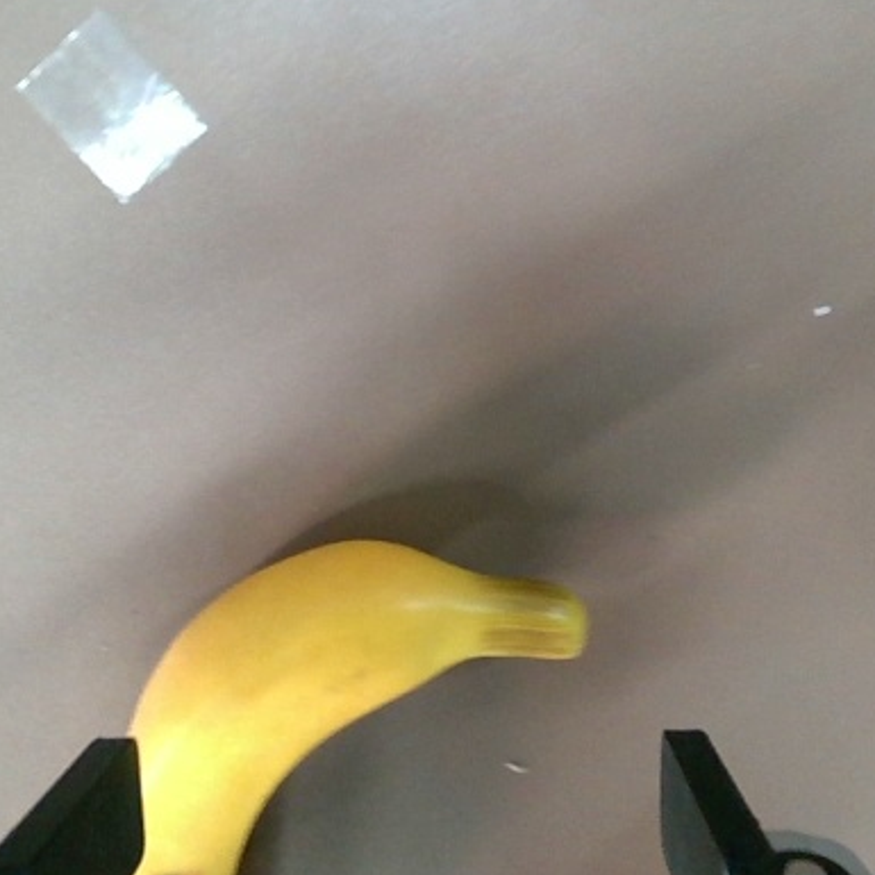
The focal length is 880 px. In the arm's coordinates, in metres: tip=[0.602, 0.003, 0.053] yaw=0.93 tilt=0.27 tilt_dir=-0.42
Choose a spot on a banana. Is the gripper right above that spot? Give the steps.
Banana: pixel (335, 628)
Going straight down, the gripper lands at: (405, 669)
Offset right in the image ≈ -0.014 m
Offset up in the image ≈ 0.011 m
Image right, in the arm's axes = (cos(yaw), sin(yaw)) = (cos(0.93), sin(0.93)) = (0.598, 0.802)
Image up, in the arm's axes = (-sin(yaw), cos(yaw)) = (-0.802, 0.598)
Move = offset right × image right + offset up × image up = -0.014 × (0.598, 0.802) + 0.011 × (-0.802, 0.598) = (-0.017, -0.005) m
Target = tip + move = (0.602, 0.003) + (-0.017, -0.005) = (0.585, -0.002) m
Distance to move = √((-0.017)² + (-0.005)²) = 0.018 m
Lined up (within 0.02 m)? 0.018 < 0.02, so yes
